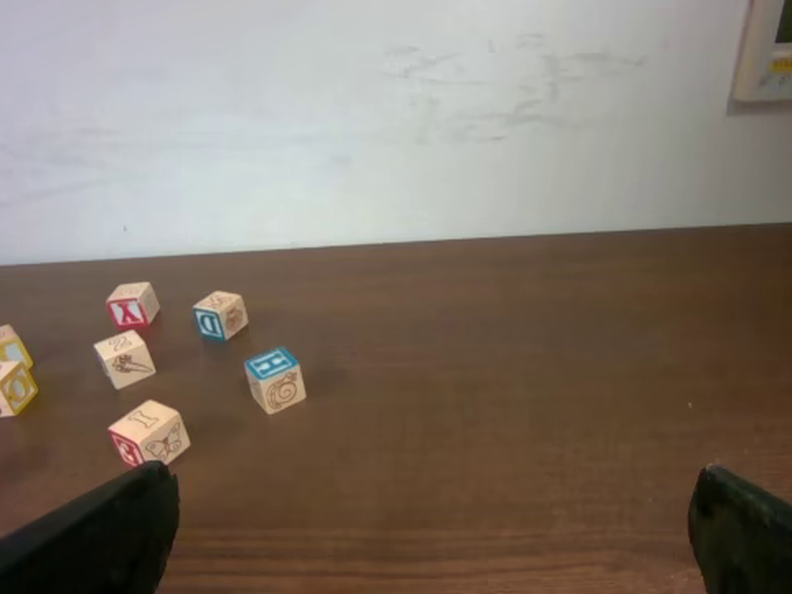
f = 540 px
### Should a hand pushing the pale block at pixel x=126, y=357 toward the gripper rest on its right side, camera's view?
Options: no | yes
no

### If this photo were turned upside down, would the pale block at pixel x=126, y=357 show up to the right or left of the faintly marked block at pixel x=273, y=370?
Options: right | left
right

